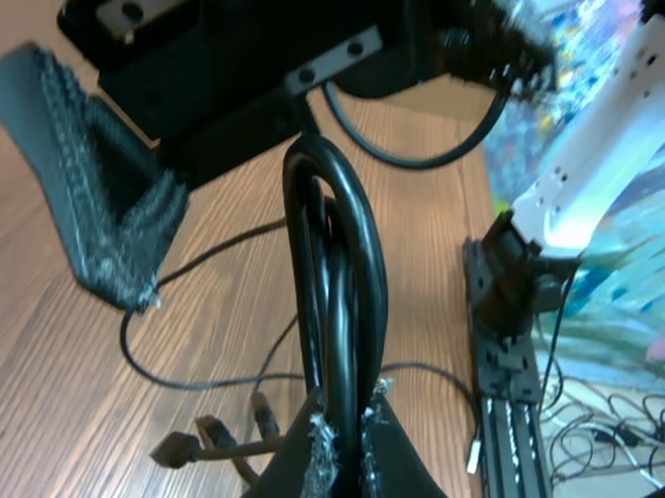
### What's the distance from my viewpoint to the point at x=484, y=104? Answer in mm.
905

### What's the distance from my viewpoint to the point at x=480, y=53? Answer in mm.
129

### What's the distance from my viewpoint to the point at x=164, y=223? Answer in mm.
139

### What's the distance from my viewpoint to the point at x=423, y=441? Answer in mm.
440

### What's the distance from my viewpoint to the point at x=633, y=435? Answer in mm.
1388

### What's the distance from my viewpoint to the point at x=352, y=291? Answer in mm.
89

